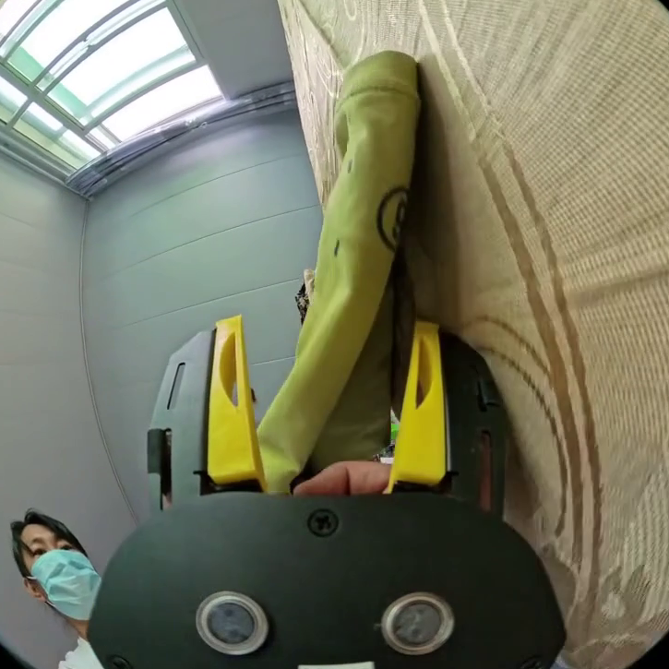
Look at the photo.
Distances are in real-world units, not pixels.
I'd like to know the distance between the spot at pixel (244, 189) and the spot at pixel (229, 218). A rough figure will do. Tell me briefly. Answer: Close to 0.3 m.
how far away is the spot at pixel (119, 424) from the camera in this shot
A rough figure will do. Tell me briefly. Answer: Looks like 2.1 m.
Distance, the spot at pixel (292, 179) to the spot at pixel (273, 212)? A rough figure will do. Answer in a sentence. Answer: My estimate is 0.4 m.
